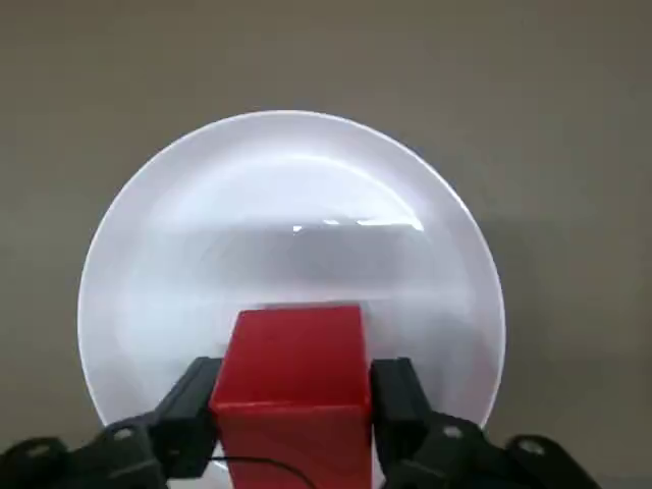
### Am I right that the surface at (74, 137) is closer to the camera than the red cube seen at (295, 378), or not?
nope

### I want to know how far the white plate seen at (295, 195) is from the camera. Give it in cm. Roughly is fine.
18 cm

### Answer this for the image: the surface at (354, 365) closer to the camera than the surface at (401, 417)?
nope

